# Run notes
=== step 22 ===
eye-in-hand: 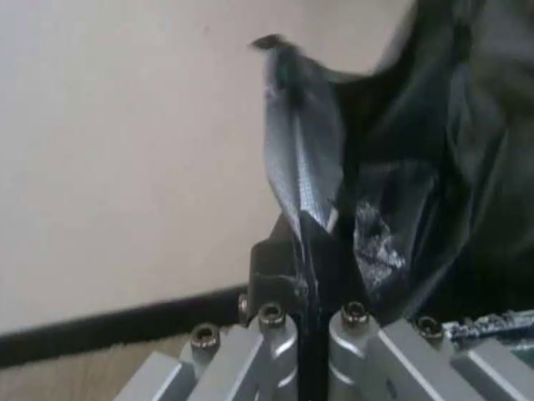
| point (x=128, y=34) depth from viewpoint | 34.7 centimeters |
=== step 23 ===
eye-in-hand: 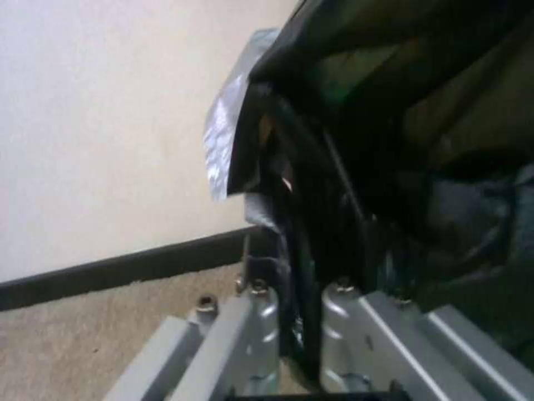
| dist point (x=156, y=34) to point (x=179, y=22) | 3.1 centimeters |
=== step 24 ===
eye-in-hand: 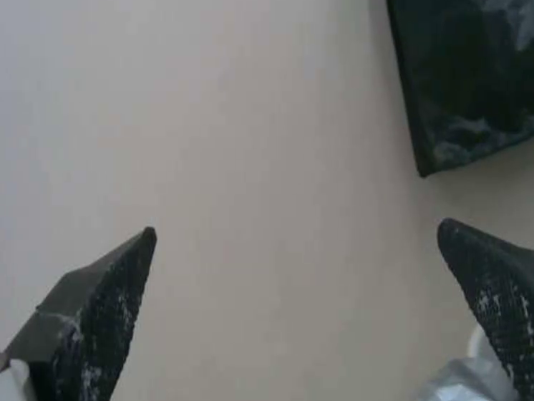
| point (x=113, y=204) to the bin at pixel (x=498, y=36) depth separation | 9.7 centimeters |
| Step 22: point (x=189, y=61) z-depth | 36.1 centimeters |
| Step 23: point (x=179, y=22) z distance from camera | 31.3 centimeters |
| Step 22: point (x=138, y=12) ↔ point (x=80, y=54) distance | 7.1 centimeters |
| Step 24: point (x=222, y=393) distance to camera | 54.1 centimeters |
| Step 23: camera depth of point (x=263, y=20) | 31.6 centimeters |
